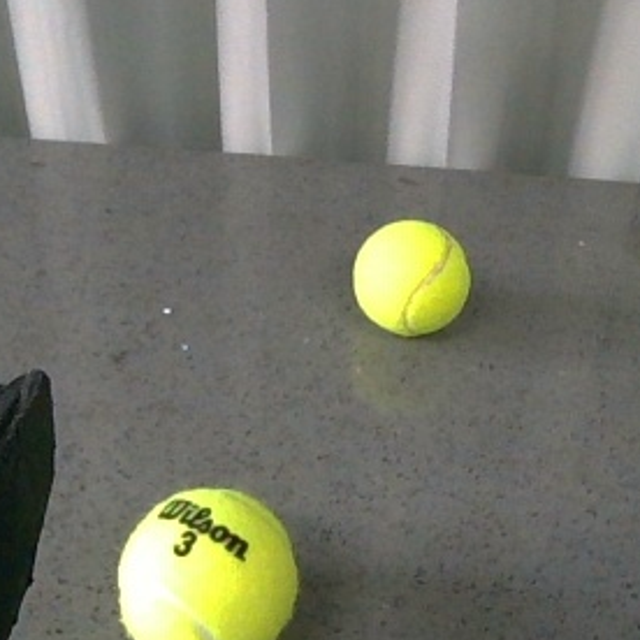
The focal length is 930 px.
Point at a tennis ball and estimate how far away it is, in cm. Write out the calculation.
Pixel: (209, 580)
Edges: (119, 583), (297, 583)
Size in the image = 297 - 119 = 178 px
True size ≈ 6.6 cm
Distance = focal length · true size / size in the image = 930 · 6.6 / 178 = 34.5 cm
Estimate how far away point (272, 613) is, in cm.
34.0
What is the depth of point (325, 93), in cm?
70.6
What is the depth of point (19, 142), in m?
0.72
